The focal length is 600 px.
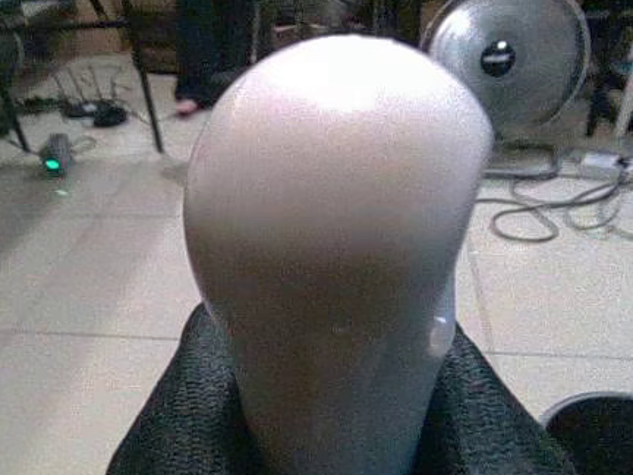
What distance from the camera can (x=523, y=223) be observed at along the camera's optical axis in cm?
145.1

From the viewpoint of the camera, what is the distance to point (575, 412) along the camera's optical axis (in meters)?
0.763

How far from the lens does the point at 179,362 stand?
0.076 m

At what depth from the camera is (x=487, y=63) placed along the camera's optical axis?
1559mm

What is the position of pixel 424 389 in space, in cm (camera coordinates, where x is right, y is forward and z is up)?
(1.0, 5.7, -1.4)

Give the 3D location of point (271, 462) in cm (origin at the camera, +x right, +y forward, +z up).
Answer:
(-0.5, 6.0, -2.3)

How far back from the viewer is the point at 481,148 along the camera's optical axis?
0.067 meters

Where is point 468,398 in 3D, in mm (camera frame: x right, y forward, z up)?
(16, 65, -17)

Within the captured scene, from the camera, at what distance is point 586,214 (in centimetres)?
146.5

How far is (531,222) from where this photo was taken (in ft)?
4.774

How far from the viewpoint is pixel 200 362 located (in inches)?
2.55

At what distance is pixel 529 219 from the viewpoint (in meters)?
1.462
